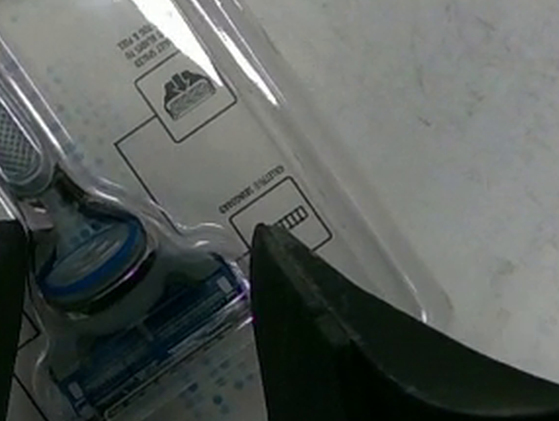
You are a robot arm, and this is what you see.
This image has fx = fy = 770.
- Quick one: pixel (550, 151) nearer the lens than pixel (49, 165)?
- no
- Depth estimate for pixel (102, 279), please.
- 14.4 cm
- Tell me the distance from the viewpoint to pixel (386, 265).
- 17.1 cm
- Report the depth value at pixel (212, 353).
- 16.2 cm
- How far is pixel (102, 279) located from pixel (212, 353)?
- 3.1 cm
